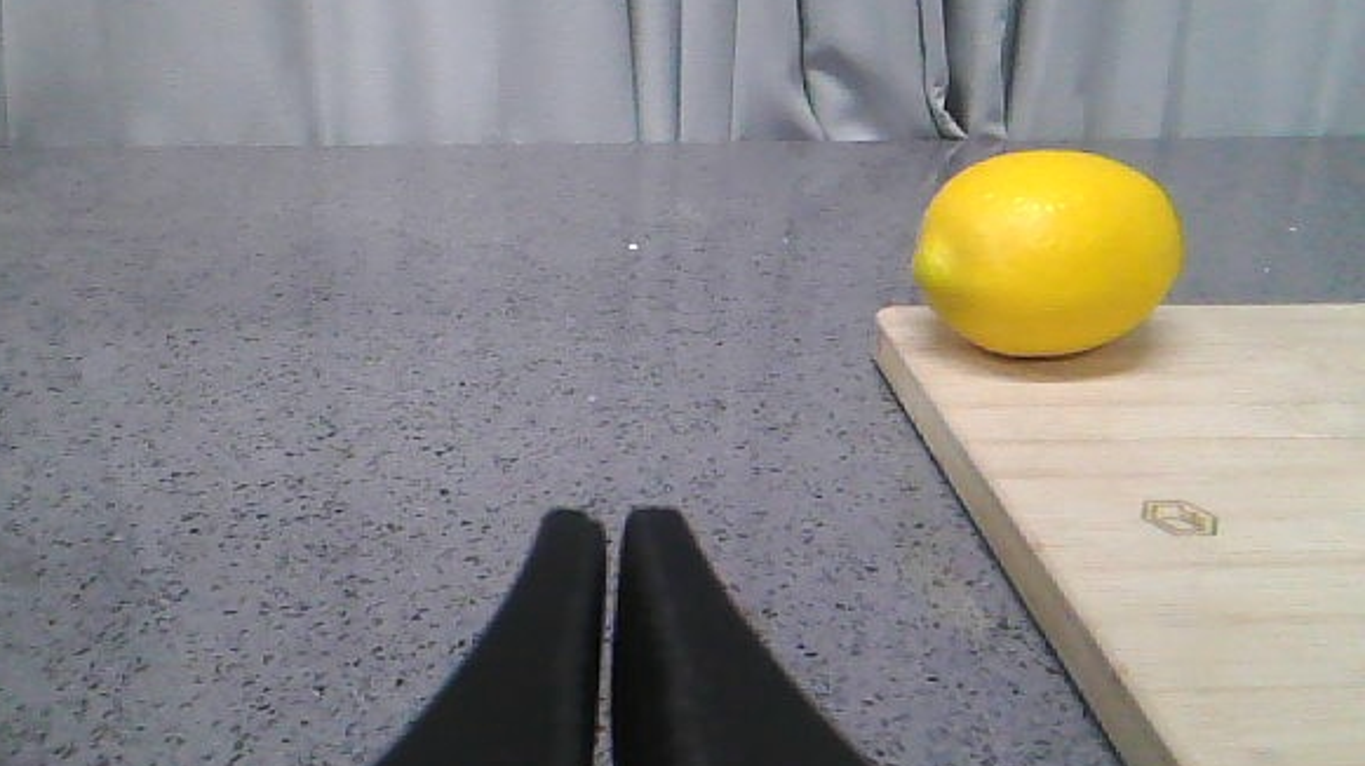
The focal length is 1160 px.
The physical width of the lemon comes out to 8.1 cm.
